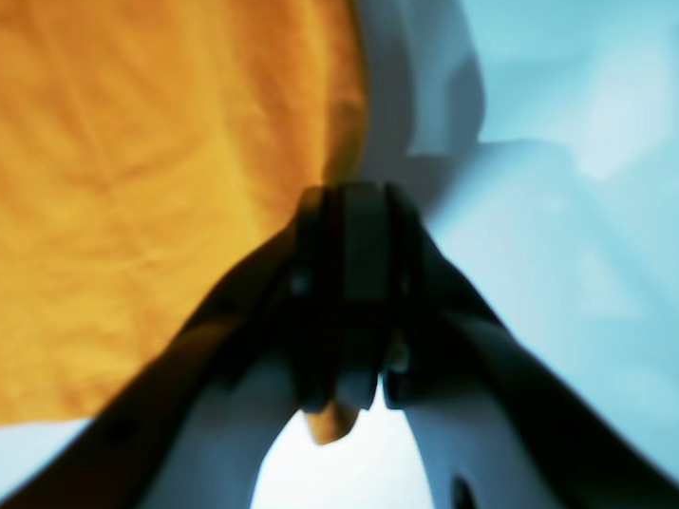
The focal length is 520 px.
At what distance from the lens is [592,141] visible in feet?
0.552

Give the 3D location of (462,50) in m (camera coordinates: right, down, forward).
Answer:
(0.042, -0.069, 0.172)

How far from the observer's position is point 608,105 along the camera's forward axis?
0.162 m

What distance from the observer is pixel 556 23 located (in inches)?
6.24

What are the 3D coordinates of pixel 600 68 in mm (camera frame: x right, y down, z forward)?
(82, -59, 159)

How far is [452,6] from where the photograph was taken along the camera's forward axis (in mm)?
168

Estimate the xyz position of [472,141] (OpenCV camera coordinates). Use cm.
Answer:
(4.8, -4.1, 18.4)

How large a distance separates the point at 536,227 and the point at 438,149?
0.150 feet

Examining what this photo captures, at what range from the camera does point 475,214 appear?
0.194 metres

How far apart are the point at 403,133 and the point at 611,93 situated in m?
0.070

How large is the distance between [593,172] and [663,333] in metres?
0.066

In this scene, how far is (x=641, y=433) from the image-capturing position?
20.3 centimetres

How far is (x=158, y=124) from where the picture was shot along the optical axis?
0.194 meters

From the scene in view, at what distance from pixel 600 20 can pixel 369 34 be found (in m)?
0.075

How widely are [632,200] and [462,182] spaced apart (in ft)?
0.187

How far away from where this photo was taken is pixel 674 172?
0.163 m

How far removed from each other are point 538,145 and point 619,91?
0.029m

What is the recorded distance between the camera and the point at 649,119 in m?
0.160
